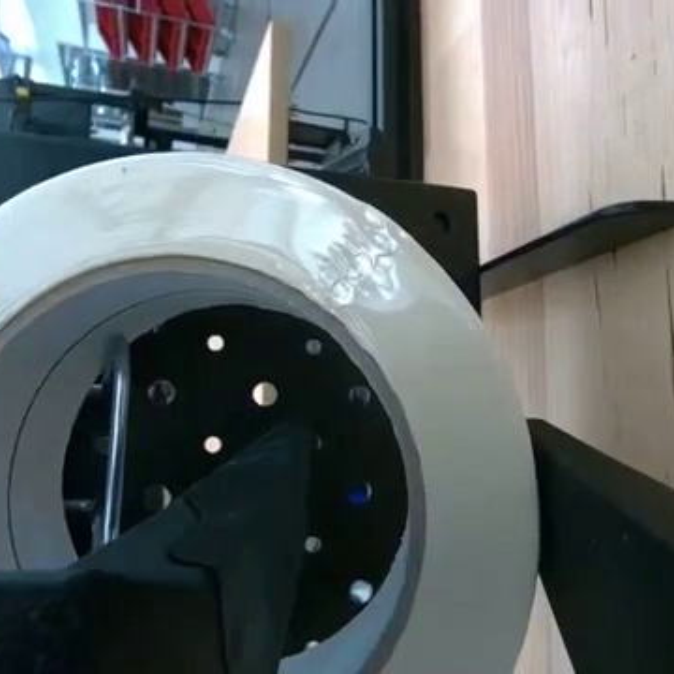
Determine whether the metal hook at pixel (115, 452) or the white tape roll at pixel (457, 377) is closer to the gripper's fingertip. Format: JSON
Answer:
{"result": "white tape roll"}
